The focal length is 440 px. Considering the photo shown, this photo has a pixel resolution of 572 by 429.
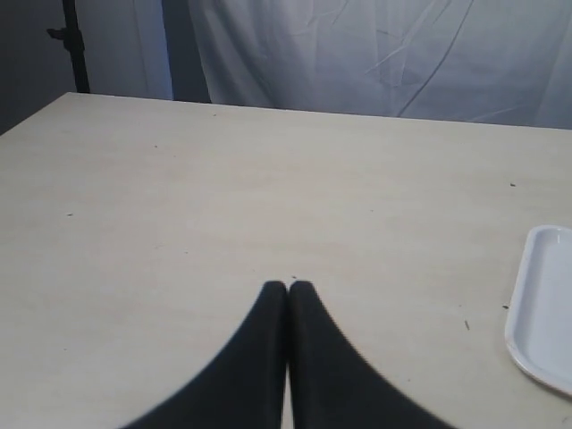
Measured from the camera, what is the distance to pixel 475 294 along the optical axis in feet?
1.165

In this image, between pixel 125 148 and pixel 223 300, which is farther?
pixel 125 148

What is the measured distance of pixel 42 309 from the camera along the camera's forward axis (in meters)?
0.323

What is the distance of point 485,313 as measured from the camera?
339mm

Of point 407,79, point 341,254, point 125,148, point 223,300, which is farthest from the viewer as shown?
point 407,79

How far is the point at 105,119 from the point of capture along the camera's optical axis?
1.964 ft

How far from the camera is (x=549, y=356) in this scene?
0.308 meters

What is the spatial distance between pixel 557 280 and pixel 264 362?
1.237 feet

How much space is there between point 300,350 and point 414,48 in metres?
0.734

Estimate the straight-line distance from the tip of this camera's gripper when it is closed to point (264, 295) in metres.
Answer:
0.017

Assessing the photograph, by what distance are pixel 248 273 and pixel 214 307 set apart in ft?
0.141

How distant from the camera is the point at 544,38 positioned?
698 millimetres

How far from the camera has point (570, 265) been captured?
38.8cm

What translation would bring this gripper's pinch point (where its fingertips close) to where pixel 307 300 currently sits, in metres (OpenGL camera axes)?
(0.003, 0.007, 0.017)

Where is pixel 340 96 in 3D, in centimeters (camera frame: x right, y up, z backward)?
(10.1, 17.5, -79.5)

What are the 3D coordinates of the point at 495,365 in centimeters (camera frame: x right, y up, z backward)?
(14.3, -11.6, -30.1)

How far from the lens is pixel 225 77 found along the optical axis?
2.826 feet

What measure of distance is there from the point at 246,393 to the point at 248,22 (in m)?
0.783

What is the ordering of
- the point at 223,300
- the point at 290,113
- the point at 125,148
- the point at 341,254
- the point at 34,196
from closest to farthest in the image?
the point at 223,300, the point at 341,254, the point at 34,196, the point at 125,148, the point at 290,113

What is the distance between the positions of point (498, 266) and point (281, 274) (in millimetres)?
189

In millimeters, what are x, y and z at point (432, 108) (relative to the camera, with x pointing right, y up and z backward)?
(261, 152, -785)

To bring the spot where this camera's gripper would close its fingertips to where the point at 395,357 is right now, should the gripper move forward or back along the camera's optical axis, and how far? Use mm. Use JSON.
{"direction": "forward", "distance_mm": 183}

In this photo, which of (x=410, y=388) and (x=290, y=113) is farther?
(x=290, y=113)

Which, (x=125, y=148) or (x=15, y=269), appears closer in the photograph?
(x=15, y=269)

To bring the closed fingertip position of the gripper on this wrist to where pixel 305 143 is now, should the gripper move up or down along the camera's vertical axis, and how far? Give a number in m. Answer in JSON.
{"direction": "up", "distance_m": 0.097}

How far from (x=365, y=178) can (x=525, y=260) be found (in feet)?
0.600

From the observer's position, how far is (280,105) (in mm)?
842
